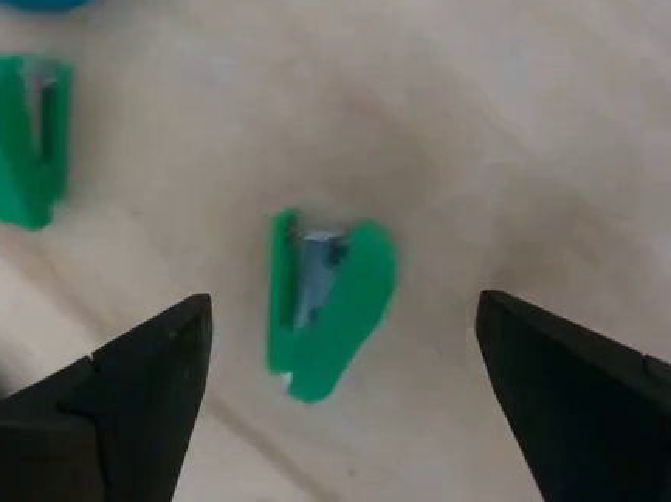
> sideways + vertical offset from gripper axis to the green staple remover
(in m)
left 0.003 m and up 0.002 m
